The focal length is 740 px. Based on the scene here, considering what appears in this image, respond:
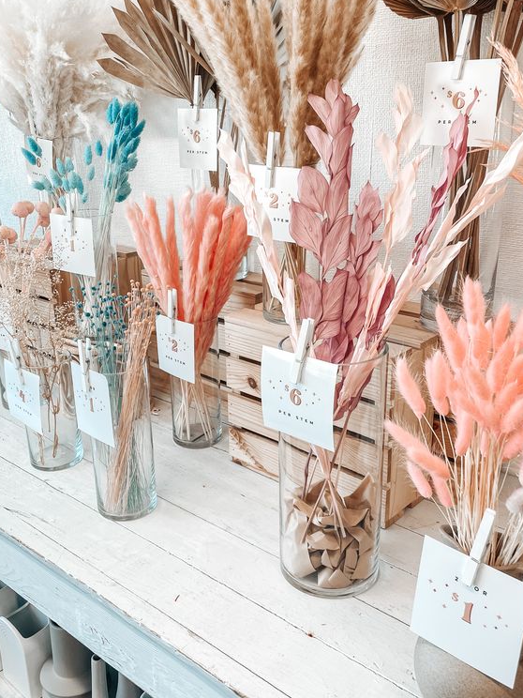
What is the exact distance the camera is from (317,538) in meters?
0.93

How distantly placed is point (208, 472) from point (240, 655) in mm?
424

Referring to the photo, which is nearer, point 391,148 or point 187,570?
point 391,148

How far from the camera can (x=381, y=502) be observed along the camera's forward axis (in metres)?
0.97

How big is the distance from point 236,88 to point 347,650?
76 cm

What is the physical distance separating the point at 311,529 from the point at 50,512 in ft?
1.48

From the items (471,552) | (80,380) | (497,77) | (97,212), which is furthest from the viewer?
(97,212)

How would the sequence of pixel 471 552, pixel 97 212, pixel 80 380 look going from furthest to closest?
pixel 97 212 > pixel 80 380 > pixel 471 552

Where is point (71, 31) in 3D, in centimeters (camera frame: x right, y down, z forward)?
(-36, -61, 141)

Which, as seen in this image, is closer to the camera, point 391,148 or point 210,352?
point 391,148

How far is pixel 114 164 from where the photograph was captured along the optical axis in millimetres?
1267

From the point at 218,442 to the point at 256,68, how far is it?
646 millimetres

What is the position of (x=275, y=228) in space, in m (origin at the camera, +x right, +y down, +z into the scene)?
(0.02, -0.18, 1.09)

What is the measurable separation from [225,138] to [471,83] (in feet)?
1.08

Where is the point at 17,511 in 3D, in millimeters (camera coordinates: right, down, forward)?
(-385, 256, 1162)

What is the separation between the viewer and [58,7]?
4.56 feet

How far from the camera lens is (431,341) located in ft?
3.41

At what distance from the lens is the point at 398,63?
1.15 m

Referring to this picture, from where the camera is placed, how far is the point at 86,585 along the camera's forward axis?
3.26 ft

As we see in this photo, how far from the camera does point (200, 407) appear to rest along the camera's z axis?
1.33m

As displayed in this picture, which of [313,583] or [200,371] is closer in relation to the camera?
[313,583]

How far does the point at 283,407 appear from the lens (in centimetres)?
89

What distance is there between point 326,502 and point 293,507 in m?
0.04
